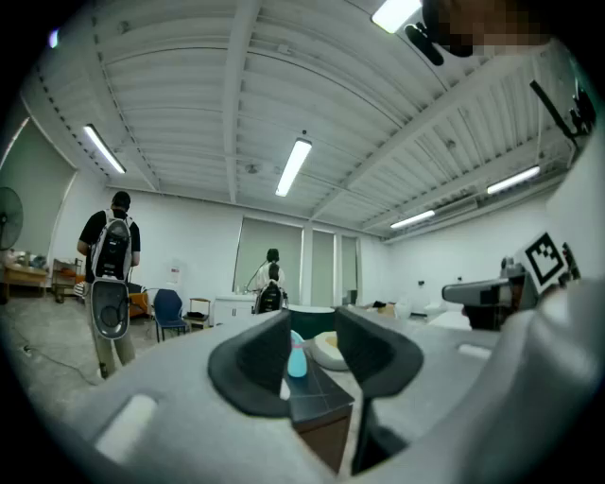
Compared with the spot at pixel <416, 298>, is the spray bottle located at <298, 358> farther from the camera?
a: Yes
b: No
b: No
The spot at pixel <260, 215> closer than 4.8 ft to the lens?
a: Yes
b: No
b: No
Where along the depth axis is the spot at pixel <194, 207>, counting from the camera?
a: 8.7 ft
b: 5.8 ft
a: 8.7 ft
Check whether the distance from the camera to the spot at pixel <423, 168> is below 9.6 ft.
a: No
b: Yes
b: Yes
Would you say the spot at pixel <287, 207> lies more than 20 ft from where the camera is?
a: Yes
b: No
b: No
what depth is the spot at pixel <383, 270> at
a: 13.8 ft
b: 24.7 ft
a: 13.8 ft
